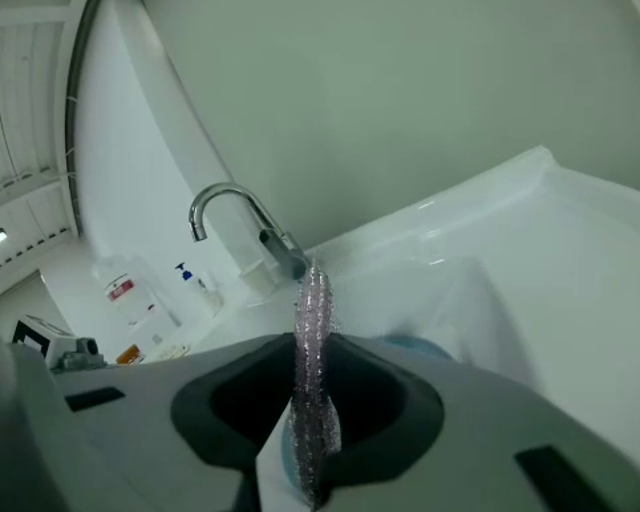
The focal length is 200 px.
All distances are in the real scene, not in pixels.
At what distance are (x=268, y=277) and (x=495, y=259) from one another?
0.422 metres

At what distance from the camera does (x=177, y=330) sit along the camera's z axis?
0.596m

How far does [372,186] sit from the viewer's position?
47.5cm

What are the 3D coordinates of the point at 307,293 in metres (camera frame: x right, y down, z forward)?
(-0.007, 0.021, 0.113)

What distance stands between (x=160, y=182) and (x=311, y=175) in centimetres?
53.2

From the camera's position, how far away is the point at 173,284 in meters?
0.863

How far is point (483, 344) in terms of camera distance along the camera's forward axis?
0.585 ft

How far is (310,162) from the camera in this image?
1.649ft

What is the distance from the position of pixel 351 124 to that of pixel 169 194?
615 mm

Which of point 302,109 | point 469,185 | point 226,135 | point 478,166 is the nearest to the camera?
point 469,185

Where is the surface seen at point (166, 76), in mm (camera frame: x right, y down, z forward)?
(-601, -687, 473)

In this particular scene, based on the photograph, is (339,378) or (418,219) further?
(418,219)

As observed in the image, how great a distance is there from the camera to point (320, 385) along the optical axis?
0.336 feet

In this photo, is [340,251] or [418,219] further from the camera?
[340,251]

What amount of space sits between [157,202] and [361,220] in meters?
0.734

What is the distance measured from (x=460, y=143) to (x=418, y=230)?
0.245 metres

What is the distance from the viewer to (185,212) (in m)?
0.566

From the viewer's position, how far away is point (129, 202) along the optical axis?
0.710 m

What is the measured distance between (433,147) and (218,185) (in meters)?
0.460

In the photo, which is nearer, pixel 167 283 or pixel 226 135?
pixel 226 135

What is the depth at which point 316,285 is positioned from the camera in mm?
114

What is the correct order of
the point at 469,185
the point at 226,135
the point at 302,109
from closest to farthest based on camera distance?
the point at 469,185, the point at 302,109, the point at 226,135

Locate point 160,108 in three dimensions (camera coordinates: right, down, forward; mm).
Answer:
(-541, -486, 450)
